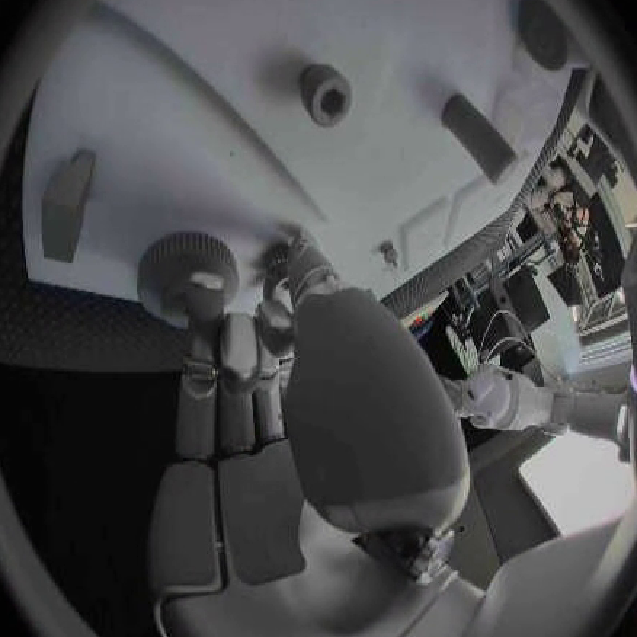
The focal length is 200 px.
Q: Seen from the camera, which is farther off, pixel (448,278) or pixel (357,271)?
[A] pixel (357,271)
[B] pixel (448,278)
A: [B] pixel (448,278)
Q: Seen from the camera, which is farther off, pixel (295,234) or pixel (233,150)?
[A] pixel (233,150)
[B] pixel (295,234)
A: [B] pixel (295,234)
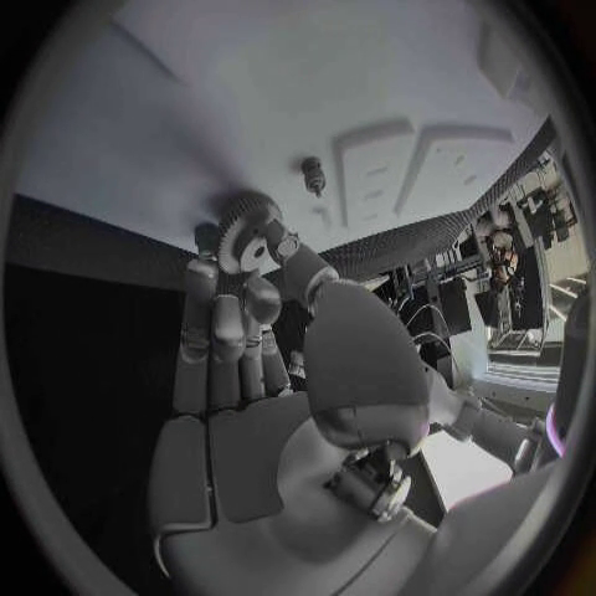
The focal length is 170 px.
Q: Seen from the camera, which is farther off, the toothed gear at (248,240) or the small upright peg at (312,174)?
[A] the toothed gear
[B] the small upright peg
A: [A] the toothed gear
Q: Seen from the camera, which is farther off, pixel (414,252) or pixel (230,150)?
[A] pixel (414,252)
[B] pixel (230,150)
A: [A] pixel (414,252)
